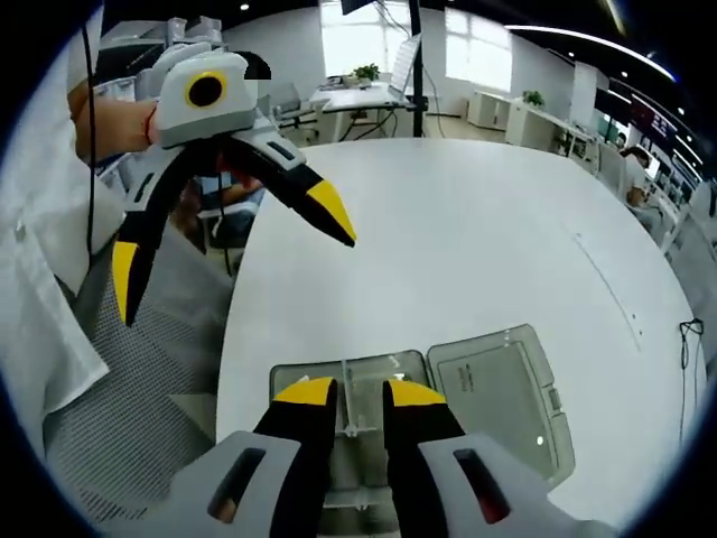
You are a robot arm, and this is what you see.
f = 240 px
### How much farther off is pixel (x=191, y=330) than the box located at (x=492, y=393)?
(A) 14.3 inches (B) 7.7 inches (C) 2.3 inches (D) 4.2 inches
(C)

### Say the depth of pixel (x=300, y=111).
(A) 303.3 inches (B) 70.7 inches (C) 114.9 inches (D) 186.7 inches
(C)

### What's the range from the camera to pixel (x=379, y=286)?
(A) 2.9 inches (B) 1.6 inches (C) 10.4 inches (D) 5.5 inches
(C)

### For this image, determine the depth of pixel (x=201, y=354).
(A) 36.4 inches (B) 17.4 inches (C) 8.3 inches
(C)

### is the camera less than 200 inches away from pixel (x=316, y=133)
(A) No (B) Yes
(B)

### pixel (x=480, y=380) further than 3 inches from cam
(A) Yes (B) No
(A)

